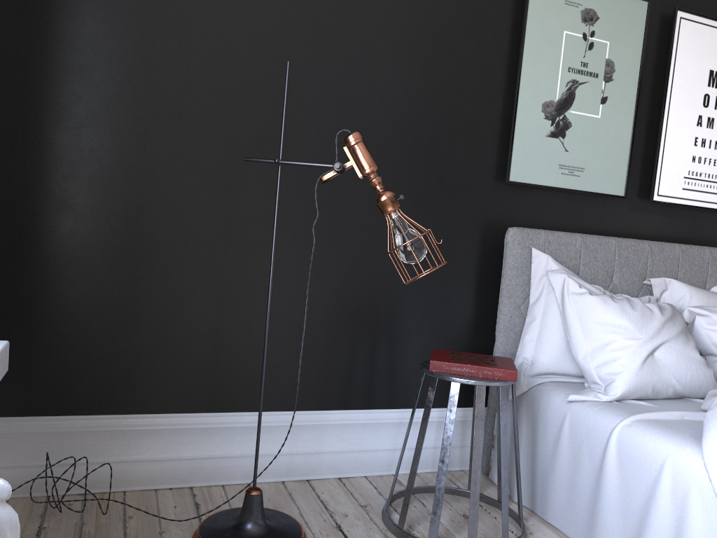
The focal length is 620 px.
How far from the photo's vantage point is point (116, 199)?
258 centimetres

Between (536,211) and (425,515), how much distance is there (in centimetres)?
166

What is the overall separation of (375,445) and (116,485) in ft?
3.97

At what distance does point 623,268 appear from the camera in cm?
335

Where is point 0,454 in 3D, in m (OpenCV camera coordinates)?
(-1.45, 0.70, 2.51)

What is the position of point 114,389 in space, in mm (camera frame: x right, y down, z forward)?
(-1046, 465, 2662)

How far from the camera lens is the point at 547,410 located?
9.13 feet

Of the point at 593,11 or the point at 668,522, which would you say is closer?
the point at 668,522

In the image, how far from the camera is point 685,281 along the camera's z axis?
352cm

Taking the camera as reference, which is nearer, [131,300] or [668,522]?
[668,522]

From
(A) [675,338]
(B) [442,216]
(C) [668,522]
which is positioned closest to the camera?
(C) [668,522]

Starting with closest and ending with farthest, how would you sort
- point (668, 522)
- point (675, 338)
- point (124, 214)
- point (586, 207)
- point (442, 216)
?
point (668, 522), point (124, 214), point (675, 338), point (442, 216), point (586, 207)

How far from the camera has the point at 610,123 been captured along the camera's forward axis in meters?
3.37

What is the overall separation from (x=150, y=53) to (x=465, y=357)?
1825 mm

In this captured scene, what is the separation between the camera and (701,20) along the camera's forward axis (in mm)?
3513

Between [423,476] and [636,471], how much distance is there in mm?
1145

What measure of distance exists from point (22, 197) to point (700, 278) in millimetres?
3486

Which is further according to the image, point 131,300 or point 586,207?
point 586,207

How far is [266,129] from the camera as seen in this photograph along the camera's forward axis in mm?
2770

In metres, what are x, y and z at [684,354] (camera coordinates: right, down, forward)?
(1.44, 0.32, 2.75)

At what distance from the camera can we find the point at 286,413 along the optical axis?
294cm

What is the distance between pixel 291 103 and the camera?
2796 mm

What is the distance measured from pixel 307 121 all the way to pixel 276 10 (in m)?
0.49
